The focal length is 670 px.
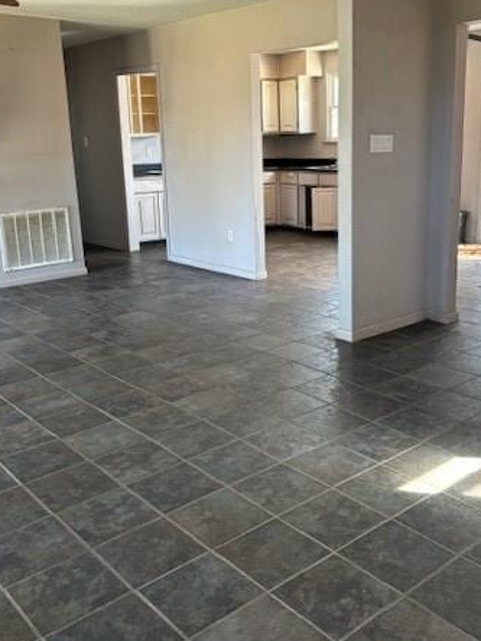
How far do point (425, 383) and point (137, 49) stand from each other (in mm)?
5451

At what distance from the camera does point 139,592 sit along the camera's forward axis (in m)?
2.29

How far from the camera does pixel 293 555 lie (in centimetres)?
244

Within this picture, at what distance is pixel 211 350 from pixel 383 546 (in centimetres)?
246

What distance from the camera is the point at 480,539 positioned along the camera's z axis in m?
2.46

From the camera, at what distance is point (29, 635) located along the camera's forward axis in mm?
2136

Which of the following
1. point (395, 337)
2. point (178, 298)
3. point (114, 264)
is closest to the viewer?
point (395, 337)

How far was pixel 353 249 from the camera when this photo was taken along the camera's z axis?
15.2ft

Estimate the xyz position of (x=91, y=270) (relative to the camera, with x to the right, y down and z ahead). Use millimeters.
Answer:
(-1625, -551, 7472)

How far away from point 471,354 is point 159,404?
82.5 inches

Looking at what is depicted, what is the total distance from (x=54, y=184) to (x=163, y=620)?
222 inches

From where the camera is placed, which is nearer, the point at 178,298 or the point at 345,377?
the point at 345,377

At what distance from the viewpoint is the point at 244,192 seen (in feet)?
21.8

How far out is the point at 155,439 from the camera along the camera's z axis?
3386 mm

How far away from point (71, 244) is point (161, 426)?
4139mm

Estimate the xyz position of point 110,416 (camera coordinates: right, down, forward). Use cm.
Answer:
(-69, 51, 369)

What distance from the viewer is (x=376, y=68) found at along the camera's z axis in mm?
4422

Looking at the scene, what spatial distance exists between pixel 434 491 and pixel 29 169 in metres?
5.43

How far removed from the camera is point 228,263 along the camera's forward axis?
7.12 metres

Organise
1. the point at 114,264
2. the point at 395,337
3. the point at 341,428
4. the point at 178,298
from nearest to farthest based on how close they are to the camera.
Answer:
the point at 341,428 → the point at 395,337 → the point at 178,298 → the point at 114,264

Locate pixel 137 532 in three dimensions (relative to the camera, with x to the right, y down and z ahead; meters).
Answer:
(-0.39, 0.80, 2.63)

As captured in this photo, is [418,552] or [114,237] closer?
[418,552]

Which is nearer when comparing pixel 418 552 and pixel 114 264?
pixel 418 552
